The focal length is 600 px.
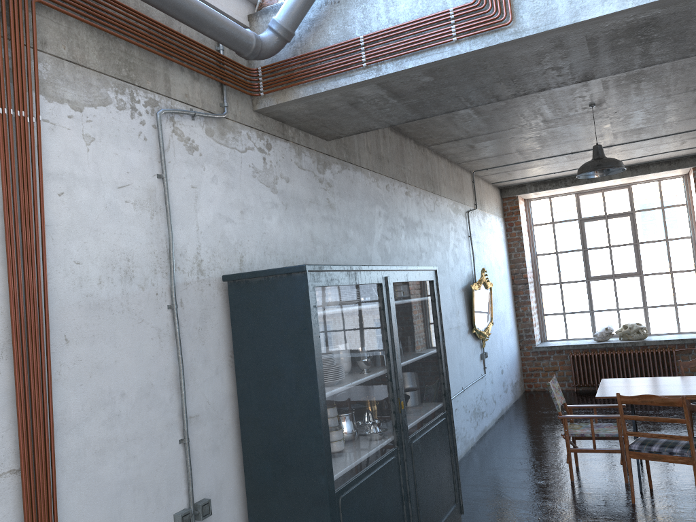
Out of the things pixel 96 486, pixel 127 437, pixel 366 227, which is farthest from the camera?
pixel 366 227

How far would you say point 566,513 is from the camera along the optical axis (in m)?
5.33

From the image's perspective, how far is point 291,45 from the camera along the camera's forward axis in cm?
399

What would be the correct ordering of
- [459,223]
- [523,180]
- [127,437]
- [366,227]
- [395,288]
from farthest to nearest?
1. [523,180]
2. [459,223]
3. [366,227]
4. [395,288]
5. [127,437]

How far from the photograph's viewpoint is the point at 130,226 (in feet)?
9.82

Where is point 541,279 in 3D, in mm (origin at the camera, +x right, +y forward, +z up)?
(3867, 12053, -374)

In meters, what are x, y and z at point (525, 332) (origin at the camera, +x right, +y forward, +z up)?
(3.36, 11.42, -1.36)

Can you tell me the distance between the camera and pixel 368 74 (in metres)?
3.74

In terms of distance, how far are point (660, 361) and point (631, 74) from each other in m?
6.34

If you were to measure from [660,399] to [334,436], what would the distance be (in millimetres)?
3273

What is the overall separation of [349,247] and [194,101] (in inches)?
81.7

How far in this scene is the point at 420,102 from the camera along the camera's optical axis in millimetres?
4316

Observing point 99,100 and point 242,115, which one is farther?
point 242,115

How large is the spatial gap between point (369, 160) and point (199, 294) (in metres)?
2.93

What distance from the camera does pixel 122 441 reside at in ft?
9.16

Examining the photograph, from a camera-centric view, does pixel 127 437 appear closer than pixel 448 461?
Yes

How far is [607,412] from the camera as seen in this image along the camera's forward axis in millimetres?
9018

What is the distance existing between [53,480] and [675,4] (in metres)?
3.68

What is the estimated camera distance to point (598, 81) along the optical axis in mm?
5728

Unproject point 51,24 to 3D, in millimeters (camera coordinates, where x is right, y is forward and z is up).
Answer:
(-1334, 2716, 1067)

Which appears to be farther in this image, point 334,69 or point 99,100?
point 334,69

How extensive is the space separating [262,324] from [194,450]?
2.51 feet

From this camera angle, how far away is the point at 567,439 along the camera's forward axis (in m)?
6.17
